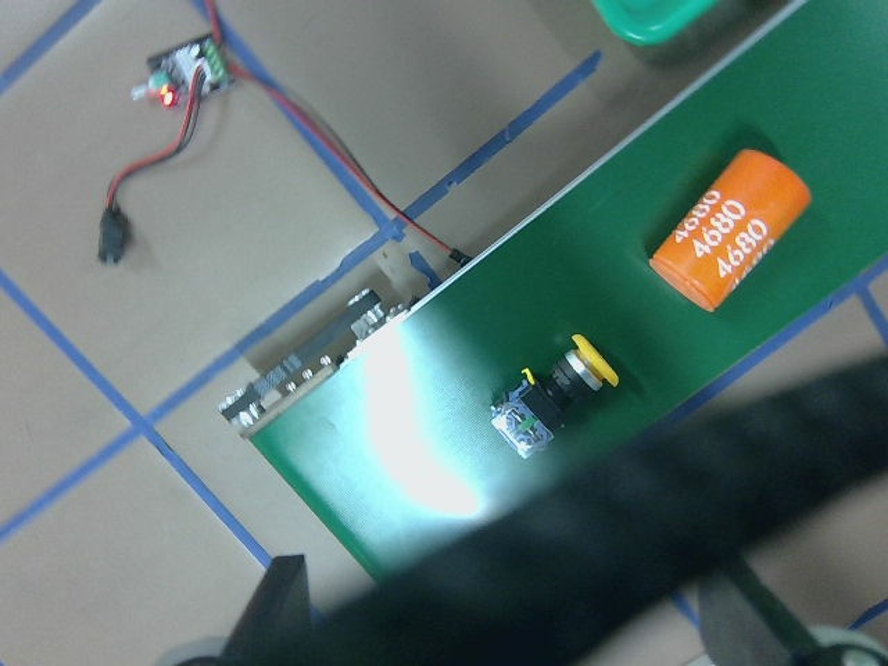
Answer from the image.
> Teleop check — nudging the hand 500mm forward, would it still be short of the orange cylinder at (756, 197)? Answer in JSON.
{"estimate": false}
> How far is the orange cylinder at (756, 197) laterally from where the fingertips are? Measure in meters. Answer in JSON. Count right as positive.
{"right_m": 0.153}
